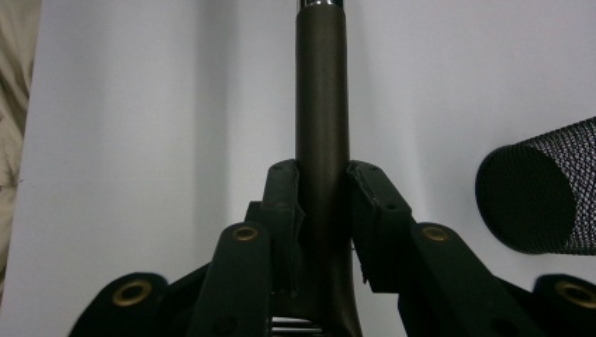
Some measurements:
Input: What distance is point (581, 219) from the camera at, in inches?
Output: 7.1 inches.
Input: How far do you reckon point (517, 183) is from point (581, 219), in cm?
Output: Straight line: 3.8 centimetres.
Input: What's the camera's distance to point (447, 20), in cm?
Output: I'd say 26.1 centimetres.
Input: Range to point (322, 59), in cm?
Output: About 8.5 centimetres.
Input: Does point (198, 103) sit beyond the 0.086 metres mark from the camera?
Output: Yes.
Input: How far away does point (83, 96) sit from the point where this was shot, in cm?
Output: 19.2 centimetres from the camera.
